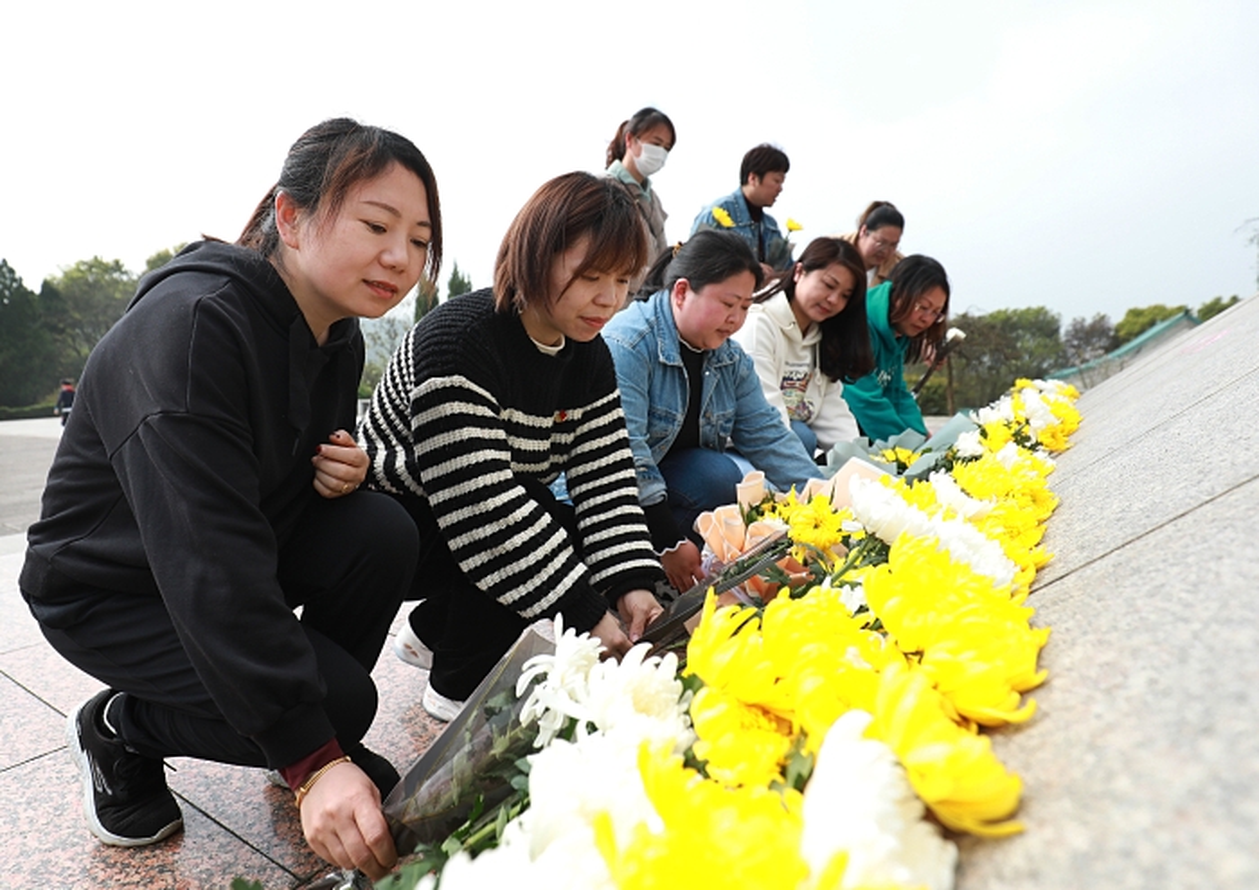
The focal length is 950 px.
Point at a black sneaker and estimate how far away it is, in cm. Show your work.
Pixel: (119, 783)
Edges: (76, 709), (153, 842)
Apparent size = sqrt((153 - 76)^2 + (842 - 709)^2) = 154 px
Physical size ≈ 18.9 cm
Distance = focal length * physical size / apparent size = 950 * 18.9 / 154 = 116.6 cm
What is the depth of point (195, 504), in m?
0.92
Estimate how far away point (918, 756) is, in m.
0.57
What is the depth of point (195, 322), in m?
0.99
